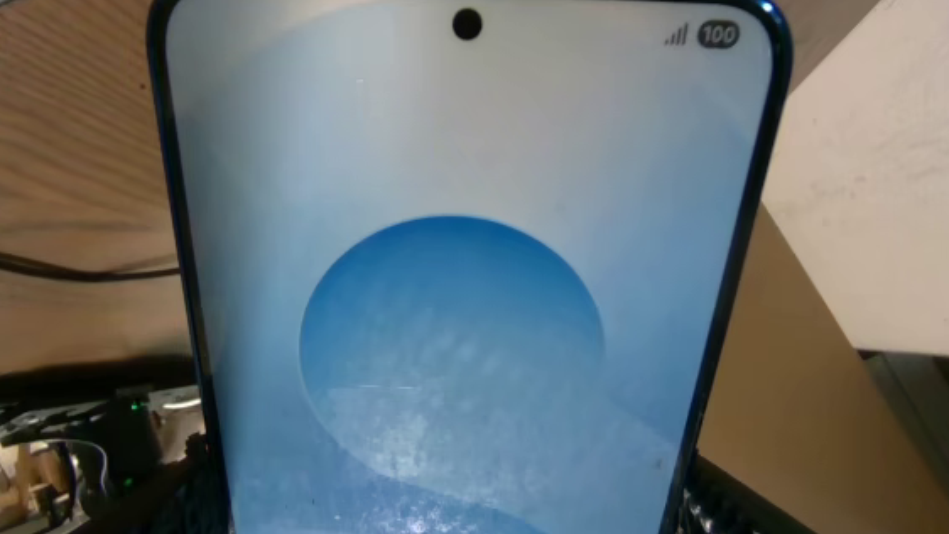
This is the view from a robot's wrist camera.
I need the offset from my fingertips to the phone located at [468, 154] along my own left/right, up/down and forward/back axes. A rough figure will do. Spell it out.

zero centimetres right; six centimetres up; zero centimetres back

